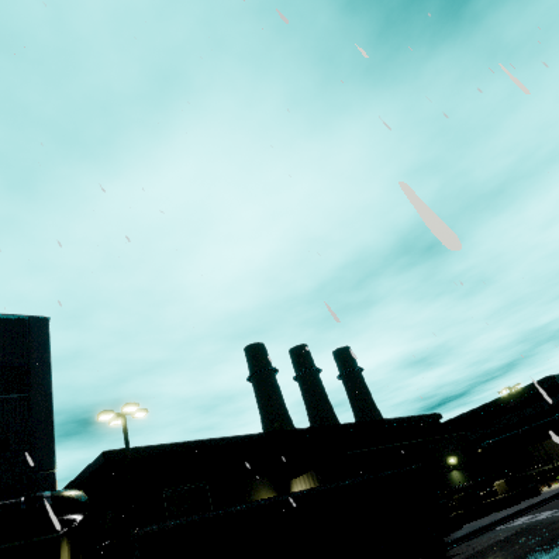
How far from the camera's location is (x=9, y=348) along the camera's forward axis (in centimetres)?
2031

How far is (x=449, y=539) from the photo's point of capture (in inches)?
998

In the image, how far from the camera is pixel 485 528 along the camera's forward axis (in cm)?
2686

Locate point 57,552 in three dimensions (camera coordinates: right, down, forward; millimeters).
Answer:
(-8760, 10641, 16914)

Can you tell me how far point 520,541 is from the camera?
62.9 feet

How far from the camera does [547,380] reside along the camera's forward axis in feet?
191

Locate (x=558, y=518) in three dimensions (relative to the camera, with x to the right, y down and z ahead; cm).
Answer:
(1333, 1156, 2252)

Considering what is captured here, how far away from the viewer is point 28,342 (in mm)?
20843

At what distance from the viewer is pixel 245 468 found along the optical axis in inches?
1414

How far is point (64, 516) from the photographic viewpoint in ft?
55.7

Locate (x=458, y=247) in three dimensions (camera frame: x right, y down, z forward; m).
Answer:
(0.34, -0.06, 0.88)

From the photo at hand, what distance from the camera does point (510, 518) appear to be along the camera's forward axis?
28890mm
